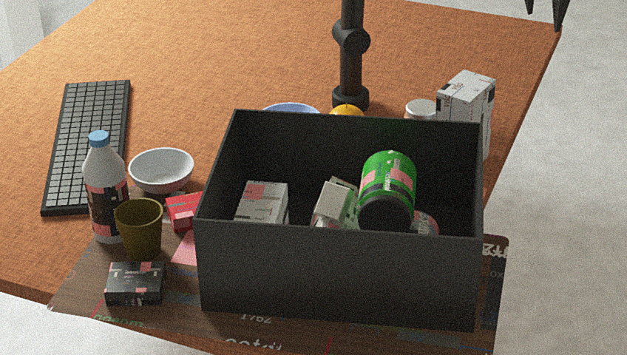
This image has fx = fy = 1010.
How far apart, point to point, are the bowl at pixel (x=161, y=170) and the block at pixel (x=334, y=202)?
Approx. 41 cm.
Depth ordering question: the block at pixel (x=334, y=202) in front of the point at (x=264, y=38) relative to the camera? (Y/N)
Y.
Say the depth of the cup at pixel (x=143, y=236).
Approx. 155 cm.
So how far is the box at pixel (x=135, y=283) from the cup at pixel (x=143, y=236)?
Approx. 8 cm.
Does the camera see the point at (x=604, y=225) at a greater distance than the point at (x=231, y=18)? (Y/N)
Y.
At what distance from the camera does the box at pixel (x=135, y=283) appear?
Approx. 150 cm.
